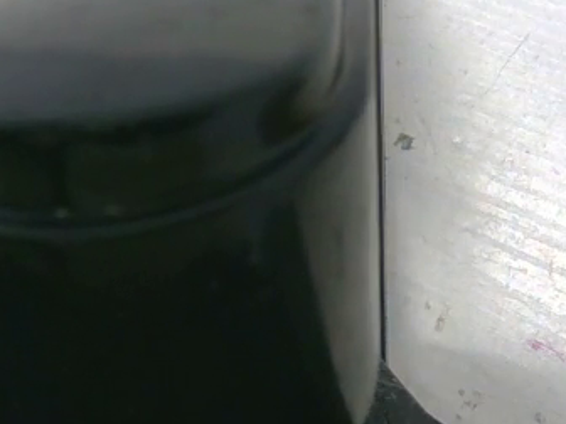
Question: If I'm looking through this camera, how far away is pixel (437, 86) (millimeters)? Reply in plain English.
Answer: 167 millimeters from the camera.

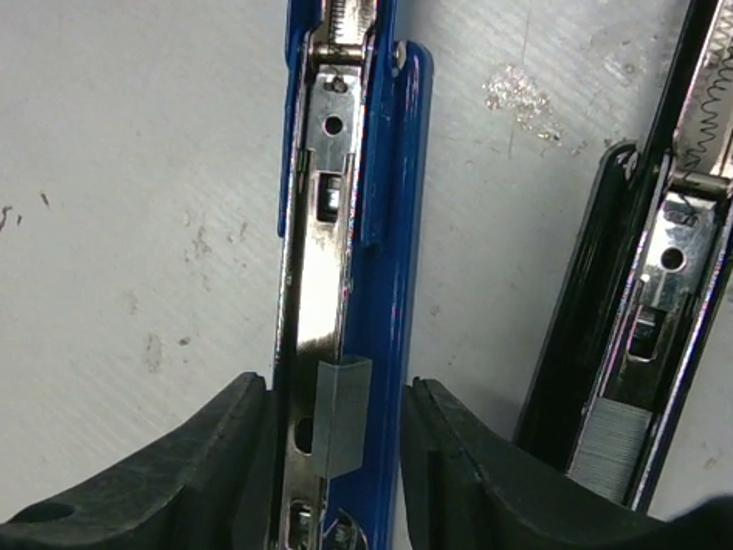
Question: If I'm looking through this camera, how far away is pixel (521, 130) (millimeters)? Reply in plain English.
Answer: 163 millimeters from the camera.

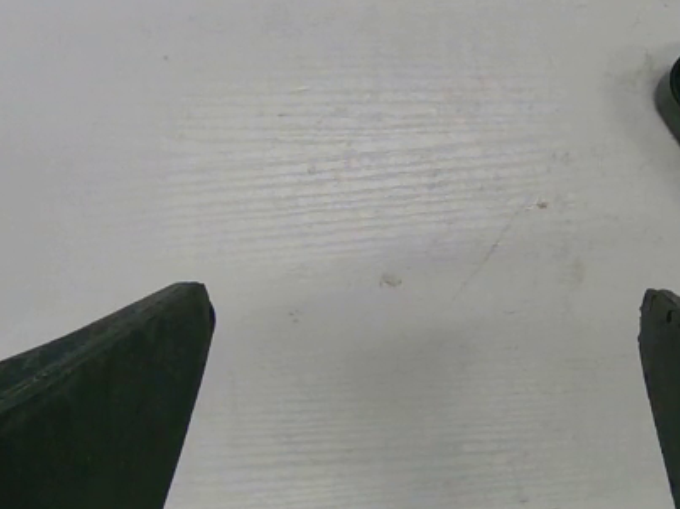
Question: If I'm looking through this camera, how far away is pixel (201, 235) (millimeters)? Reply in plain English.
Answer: 311 millimeters from the camera.

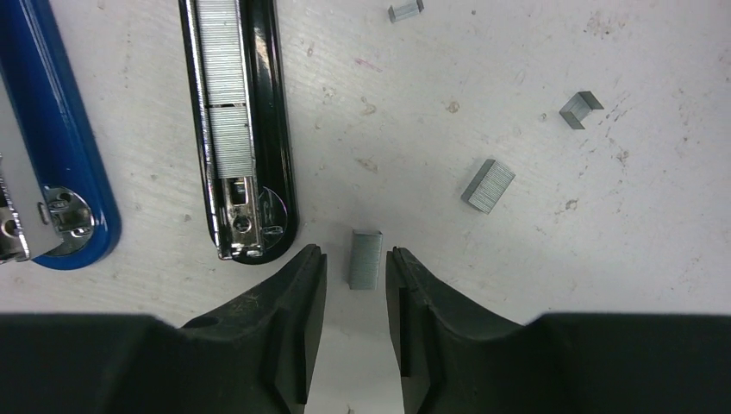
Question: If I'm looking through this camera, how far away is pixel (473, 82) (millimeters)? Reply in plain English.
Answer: 161 millimeters from the camera.

